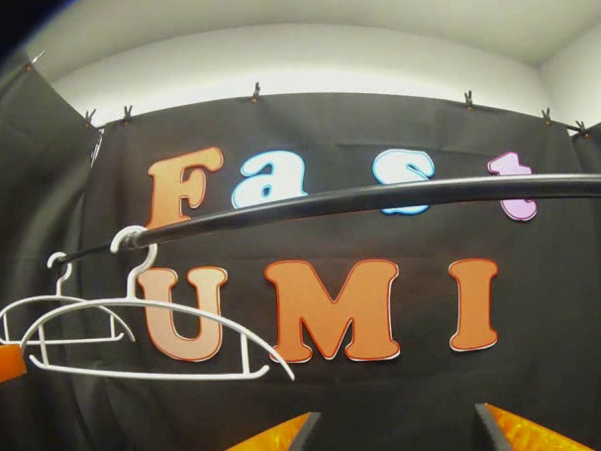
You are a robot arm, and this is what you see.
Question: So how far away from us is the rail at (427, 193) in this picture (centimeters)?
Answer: 18.8

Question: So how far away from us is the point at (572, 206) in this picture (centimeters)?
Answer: 86.0

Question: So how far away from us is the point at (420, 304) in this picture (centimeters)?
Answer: 82.9

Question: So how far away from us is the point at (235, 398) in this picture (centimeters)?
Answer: 79.5

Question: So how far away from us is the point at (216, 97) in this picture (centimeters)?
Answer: 123.2

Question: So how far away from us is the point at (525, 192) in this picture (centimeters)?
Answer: 16.0

